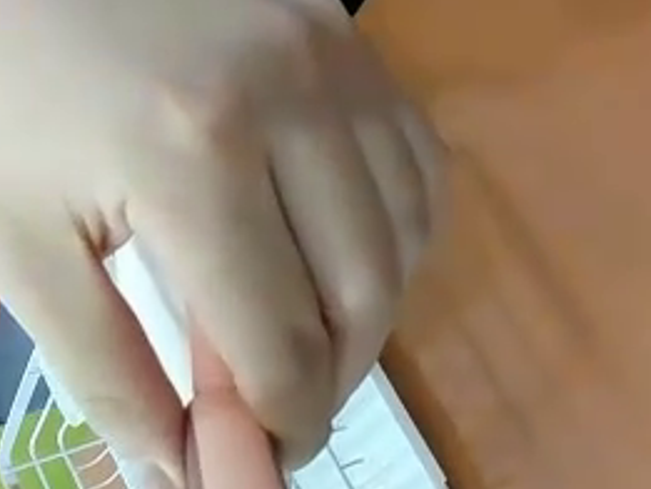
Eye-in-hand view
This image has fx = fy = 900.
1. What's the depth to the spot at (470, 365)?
about 53.6 cm
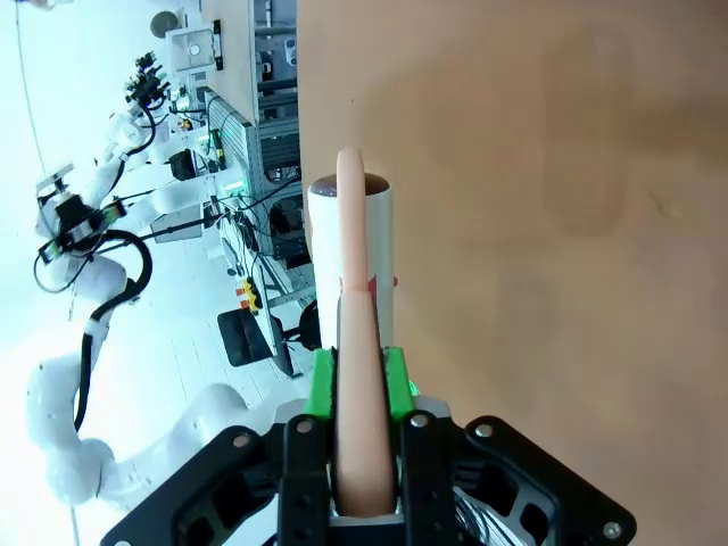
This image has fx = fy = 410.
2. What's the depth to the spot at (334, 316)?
about 20.0 cm
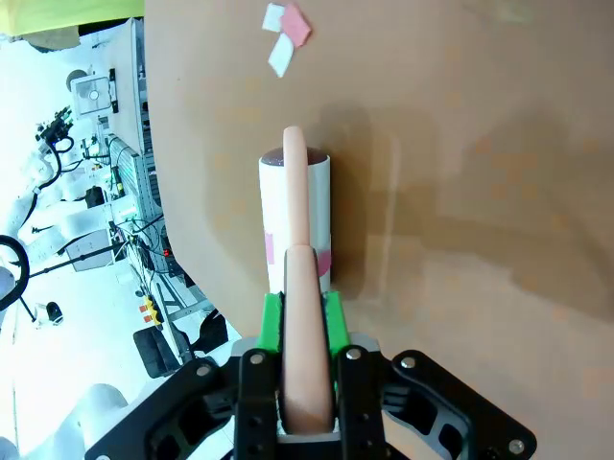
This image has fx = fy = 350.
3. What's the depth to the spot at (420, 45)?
about 14.3 cm
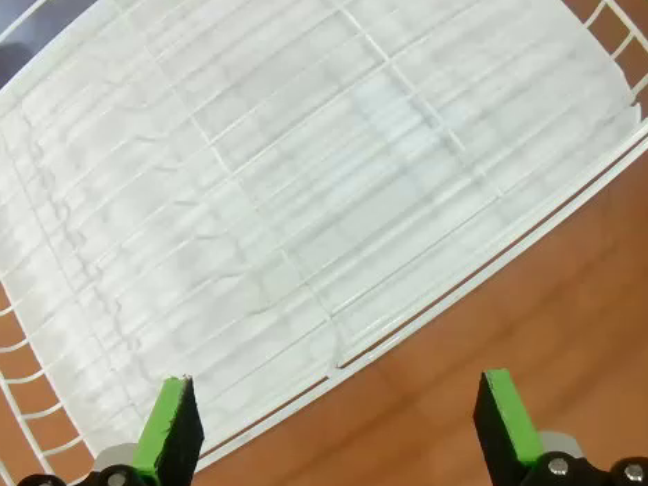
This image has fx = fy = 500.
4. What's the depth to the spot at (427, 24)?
about 29.9 cm
